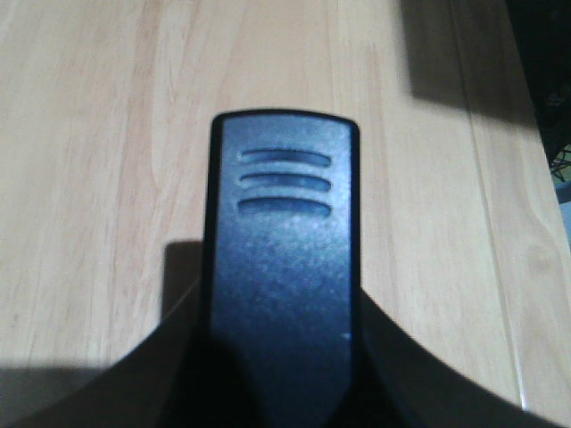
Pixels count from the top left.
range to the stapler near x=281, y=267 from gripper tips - 1.9 inches
